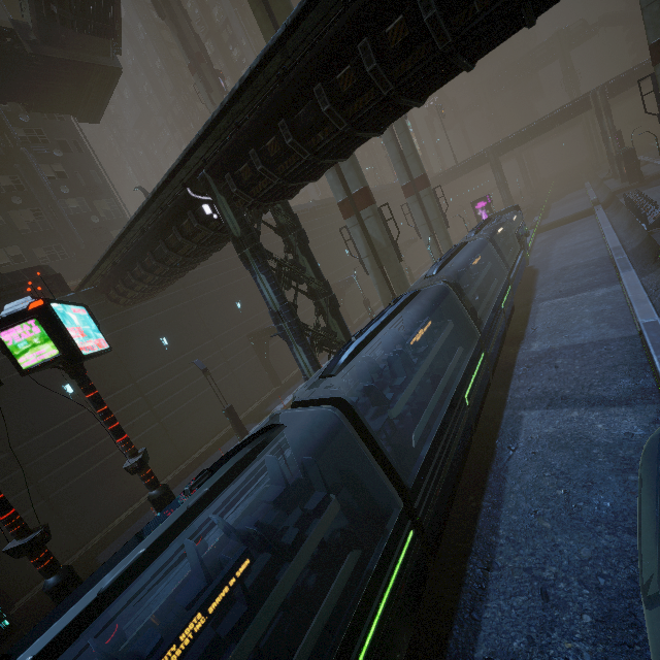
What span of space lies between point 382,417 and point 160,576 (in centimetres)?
1044

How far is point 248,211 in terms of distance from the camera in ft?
42.2

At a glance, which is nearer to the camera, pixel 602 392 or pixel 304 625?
pixel 304 625

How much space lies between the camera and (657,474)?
132 inches

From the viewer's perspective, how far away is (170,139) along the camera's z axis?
67.3 metres

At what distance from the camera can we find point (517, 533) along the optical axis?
344 inches

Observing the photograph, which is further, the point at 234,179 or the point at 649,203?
the point at 649,203

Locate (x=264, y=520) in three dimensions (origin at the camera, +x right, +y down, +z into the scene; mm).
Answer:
(-1372, 3986, 6914)

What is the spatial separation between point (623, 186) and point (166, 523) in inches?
2154

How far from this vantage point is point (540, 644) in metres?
6.57

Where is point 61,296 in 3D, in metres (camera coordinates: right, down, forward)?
(-14.73, -1.84, 18.09)

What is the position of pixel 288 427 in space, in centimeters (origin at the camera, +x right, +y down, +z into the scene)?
(-102, 238, 805)

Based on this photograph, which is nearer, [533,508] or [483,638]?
[483,638]

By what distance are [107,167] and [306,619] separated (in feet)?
328

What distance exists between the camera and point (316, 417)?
7277 millimetres

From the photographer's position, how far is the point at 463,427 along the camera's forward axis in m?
10.4

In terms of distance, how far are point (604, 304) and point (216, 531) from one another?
861 inches

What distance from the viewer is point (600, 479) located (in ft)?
29.8

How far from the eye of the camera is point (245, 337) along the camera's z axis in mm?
26234

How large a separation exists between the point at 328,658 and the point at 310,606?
187cm

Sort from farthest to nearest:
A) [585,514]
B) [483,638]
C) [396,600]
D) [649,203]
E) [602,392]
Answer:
[649,203] > [602,392] > [585,514] > [483,638] > [396,600]

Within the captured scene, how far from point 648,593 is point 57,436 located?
22.5 meters

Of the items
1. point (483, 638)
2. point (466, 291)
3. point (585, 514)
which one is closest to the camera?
point (483, 638)
